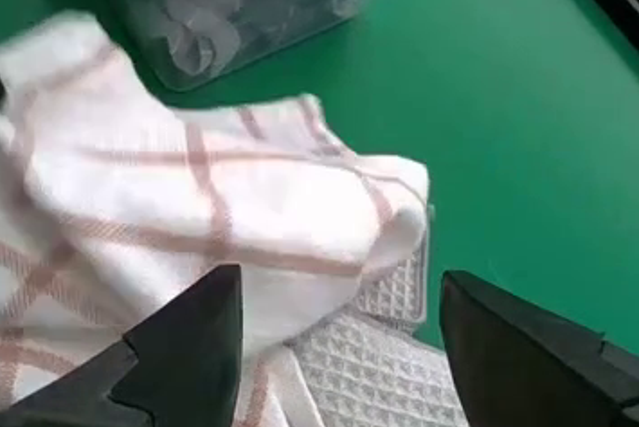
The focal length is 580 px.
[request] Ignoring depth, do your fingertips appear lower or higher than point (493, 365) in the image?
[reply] higher
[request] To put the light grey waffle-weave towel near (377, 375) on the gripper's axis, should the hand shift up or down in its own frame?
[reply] down
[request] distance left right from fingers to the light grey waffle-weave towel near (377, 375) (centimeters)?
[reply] right by 2.4 centimeters
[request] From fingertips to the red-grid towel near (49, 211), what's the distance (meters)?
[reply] 0.109 meters
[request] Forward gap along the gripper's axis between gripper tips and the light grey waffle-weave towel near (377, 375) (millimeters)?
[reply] 96 millimeters
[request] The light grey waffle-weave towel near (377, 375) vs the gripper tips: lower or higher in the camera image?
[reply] lower
